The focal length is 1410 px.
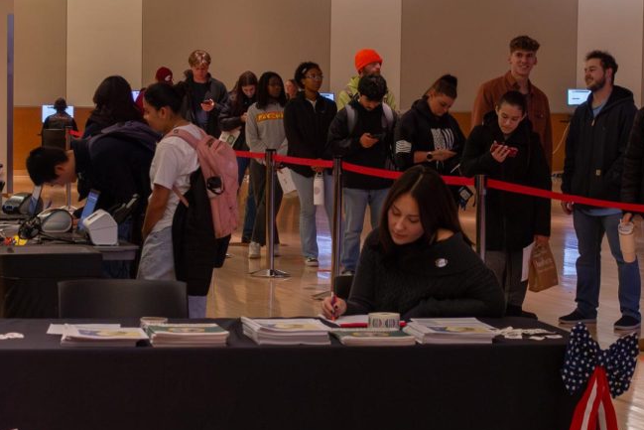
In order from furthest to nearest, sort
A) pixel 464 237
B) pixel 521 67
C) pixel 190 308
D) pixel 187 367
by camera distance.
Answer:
pixel 521 67 > pixel 190 308 > pixel 464 237 > pixel 187 367

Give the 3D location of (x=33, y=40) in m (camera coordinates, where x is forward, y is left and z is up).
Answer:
(18.97, 3.90, 2.36)

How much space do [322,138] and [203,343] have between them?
24.0ft

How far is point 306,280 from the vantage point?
33.0 feet

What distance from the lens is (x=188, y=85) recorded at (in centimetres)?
1364

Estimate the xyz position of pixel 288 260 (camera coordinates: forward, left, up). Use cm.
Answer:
(1121, 27, -36)

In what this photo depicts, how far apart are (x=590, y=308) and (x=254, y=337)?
479cm

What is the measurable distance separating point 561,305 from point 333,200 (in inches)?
64.0

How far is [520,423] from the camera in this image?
3841 millimetres

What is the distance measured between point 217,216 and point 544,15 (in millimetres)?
16284

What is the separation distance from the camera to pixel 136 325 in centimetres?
409

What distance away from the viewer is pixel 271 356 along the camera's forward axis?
147 inches

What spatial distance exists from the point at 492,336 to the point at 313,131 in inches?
277

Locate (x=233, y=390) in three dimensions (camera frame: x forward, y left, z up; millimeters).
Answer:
(3716, 233, -464)

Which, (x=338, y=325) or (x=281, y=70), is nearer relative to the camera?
(x=338, y=325)

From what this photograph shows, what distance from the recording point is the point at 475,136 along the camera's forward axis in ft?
25.3

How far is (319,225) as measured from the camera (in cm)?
1421

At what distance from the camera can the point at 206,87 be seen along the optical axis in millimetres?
14015

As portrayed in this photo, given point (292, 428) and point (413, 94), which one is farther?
point (413, 94)

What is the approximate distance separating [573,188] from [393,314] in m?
4.25

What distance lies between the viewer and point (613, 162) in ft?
26.0

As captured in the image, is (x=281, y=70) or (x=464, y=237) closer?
(x=464, y=237)

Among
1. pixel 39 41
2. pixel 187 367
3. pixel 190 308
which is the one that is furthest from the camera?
pixel 39 41
